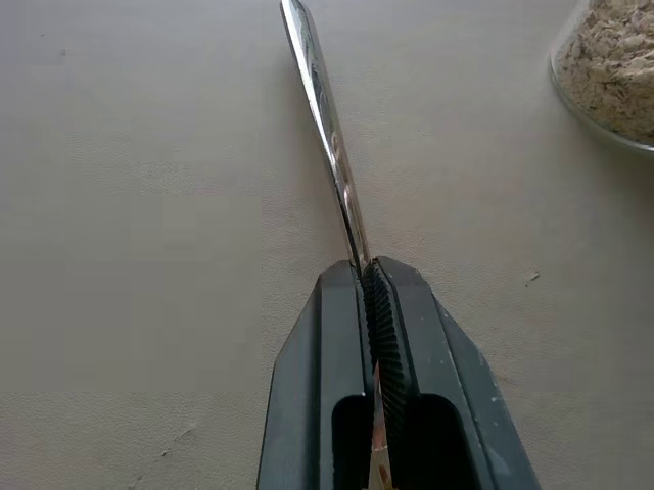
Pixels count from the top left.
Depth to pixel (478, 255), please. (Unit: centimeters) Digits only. 11.5
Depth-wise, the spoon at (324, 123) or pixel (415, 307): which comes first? pixel (415, 307)
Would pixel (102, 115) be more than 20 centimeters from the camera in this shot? no
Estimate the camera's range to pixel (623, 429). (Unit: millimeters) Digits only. 96
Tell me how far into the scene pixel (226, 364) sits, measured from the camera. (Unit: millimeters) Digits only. 105
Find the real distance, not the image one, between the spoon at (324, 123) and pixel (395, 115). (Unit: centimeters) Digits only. 2.6
